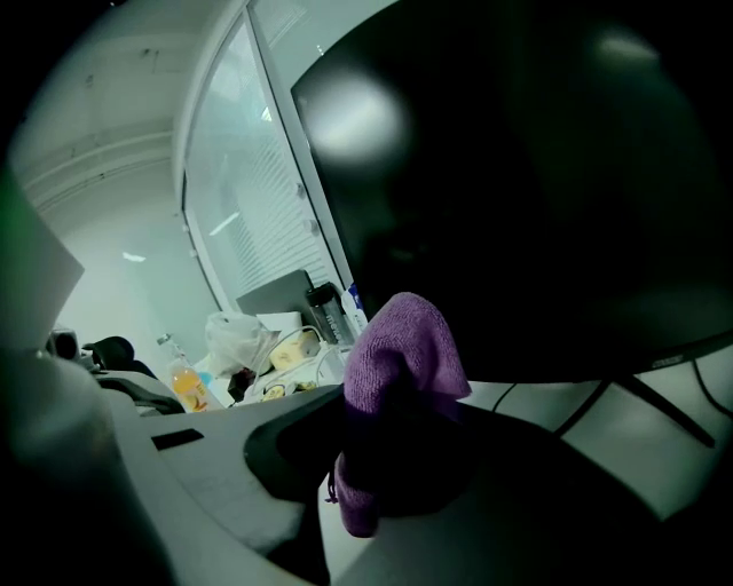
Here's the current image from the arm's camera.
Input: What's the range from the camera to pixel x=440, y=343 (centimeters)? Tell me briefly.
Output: Along the camera's viewing axis, pixel x=440, y=343 is 8.6 cm out.
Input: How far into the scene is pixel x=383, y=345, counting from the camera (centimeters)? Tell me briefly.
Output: Pixel x=383, y=345 has a depth from the camera of 8.7 cm.
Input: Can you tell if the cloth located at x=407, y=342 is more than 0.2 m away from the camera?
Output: No.
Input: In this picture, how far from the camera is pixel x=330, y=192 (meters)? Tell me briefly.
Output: The z-distance from the camera to pixel x=330, y=192 is 0.148 m.
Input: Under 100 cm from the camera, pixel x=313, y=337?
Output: Yes.
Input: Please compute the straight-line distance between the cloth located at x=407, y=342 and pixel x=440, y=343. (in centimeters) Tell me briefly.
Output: Going straight from the cloth located at x=407, y=342 to pixel x=440, y=343 covers 1.9 cm.
